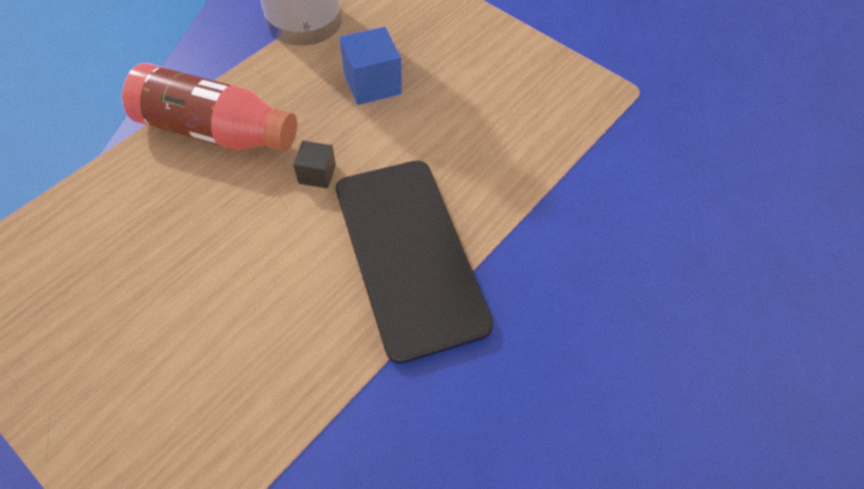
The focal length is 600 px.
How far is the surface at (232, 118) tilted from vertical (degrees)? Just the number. 46
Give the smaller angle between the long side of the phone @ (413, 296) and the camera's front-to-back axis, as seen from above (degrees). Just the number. 21
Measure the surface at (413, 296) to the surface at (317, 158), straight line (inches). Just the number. 5
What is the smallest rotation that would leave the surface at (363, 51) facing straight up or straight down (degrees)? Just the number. 0
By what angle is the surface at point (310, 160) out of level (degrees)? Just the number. 0
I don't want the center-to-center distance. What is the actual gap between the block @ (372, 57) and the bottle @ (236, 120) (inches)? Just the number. 2
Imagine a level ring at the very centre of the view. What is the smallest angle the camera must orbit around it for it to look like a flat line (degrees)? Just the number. 59
